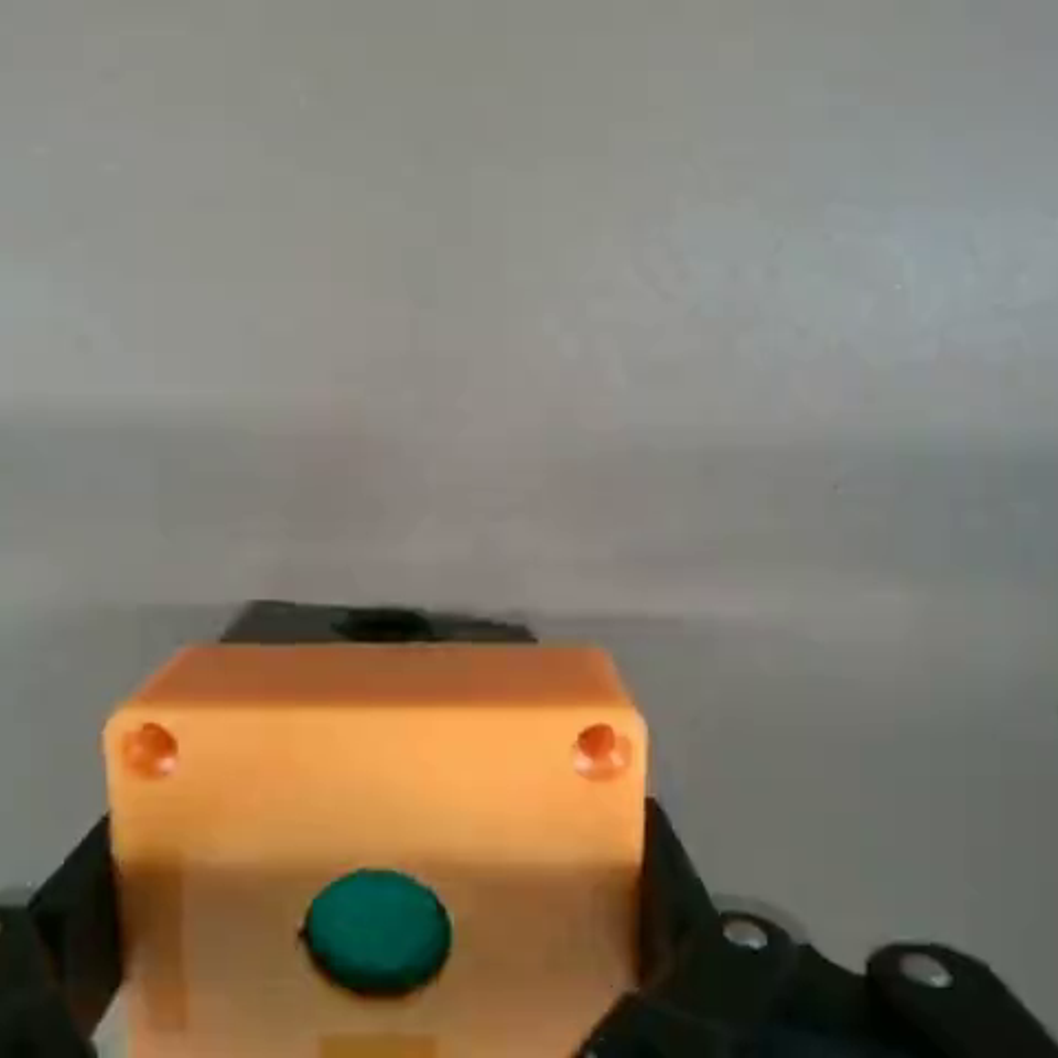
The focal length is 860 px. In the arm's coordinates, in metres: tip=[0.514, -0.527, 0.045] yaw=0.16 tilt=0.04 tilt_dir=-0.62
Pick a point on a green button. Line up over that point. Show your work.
Green button: at (375, 926)
Where the gripper would land: (394, 818)
Offset right in the picture ≈ -0.002 m
Offset up in the picture ≈ -0.001 m
Picture right, in the arm's axes = (cos(yaw), sin(yaw)) = (cos(0.16), sin(0.16)) = (0.987, 0.159)
Picture up, in the arm's axes = (-sin(yaw), cos(yaw)) = (-0.159, 0.987)
Move = offset right × picture right + offset up × picture up = -0.002 × (0.987, 0.159) + (-0.001) × (-0.159, 0.987) = (-0.002, -0.001) m
New position = tip + move = (0.514, -0.527) + (-0.002, -0.001) = (0.512, -0.528) m
Distance to move = √((-0.002)² + (-0.001)²) = 0.002 m
Lined up before moving (within 0.02 m)? 0.002 < 0.02, so yes
